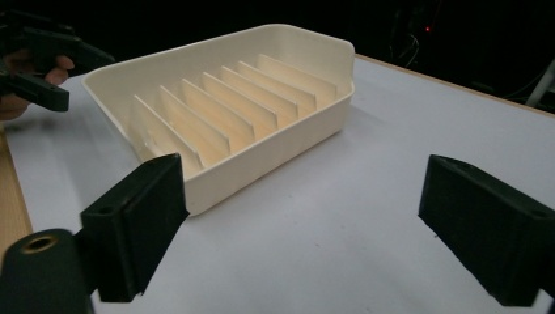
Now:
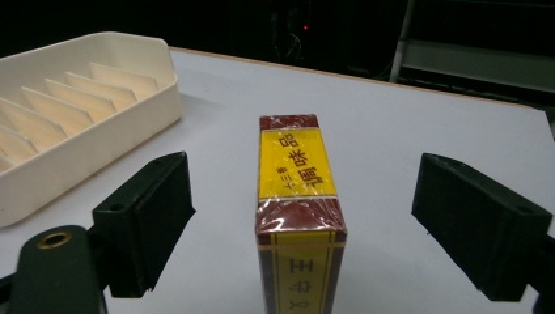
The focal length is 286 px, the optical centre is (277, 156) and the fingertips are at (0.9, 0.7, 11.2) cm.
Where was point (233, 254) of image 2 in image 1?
out of view
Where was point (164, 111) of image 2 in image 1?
[333, 121]
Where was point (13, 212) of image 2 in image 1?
[198, 206]
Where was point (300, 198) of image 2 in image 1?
out of view
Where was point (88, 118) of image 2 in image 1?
[275, 121]
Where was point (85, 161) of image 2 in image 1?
[260, 164]
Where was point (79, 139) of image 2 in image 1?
[264, 143]
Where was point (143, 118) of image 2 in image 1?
[315, 126]
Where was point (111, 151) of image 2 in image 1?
[282, 156]
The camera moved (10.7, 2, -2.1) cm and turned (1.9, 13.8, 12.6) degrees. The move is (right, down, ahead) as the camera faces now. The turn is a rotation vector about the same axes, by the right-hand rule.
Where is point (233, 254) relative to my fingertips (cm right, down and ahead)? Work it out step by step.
Same point in image 1: out of view, so can't triangulate
Estimated depth ≈ 20.7 cm
Right of the camera = (x - centre x) × depth / focal length = (233 - 277) × 20.7 / 286 = -3.2 cm
Down from the camera = (y - centre y) × depth / focal length = (254 - 156) × 20.7 / 286 = 7.1 cm
From the fingertips = (right, down, depth) - fingertips = (-3.2, 7.1, 20.7) - (0.9, 0.7, 11.2) = (-4.1, 6.4, 9.5) cm
Between the fingers? no
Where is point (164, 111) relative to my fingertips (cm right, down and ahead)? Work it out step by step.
Same point in image 1: (333, 121)
Lens distortion: small
Without the rotation = (333, 121) rotated by (-1.9, -13.8, -12.6) degrees = (256, 127)
Parallax in x = 256 - 164 = 92 px
Pixels from centre = 256 - 277 = -21 px
Depth = (focal length × move right - pixels from centre × move ahead) / parallax = (286 × 10.7 - (-21) × (-2.1)) / 92 = (3060.2 - 44.1) / 92 = 3016.1 / 92 = 32.8 cm
Right of the camera = (x - centre x) × depth / focal length = (164 - 277) × 32.8 / 286 = -13.0 cm
Down from the camera = (y - centre y) × depth / focal length = (111 - 156) × 32.8 / 286 = -5.2 cm
From the fingertips = (right, down, depth) - fingertips = (-13.0, -5.2, 32.8) - (0.9, 0.7, 11.2) = (-13.9, -5.9, 21.6) cm
Between the fingers? no
